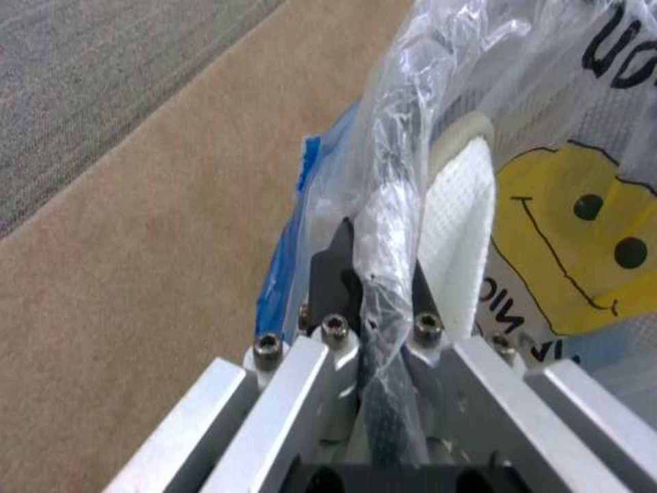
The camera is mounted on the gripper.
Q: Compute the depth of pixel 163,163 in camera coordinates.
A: about 479 mm
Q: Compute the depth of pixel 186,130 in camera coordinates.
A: about 514 mm
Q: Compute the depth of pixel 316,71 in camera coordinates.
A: about 647 mm
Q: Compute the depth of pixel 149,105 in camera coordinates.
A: about 519 mm
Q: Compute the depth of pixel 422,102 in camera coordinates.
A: about 119 mm
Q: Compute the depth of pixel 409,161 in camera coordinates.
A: about 113 mm
